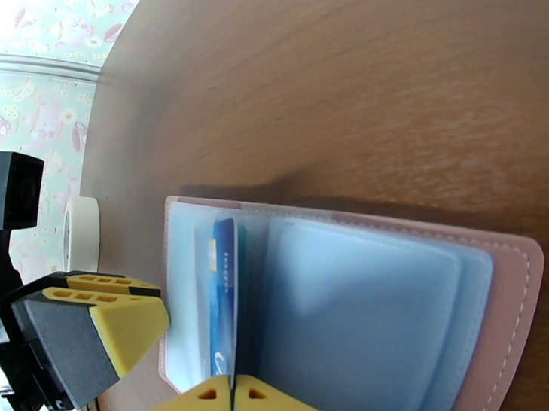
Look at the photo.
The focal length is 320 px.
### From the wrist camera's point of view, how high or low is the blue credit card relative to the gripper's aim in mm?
up: 34

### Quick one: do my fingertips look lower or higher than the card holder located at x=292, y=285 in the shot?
lower

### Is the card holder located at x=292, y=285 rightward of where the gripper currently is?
yes

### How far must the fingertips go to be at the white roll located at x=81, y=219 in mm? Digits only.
311

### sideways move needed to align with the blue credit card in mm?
left: 8

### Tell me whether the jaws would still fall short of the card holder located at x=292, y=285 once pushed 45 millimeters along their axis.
no

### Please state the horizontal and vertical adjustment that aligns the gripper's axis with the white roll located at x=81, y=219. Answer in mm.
left: 188; down: 65

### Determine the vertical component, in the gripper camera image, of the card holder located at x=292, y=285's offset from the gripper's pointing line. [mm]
up: 24

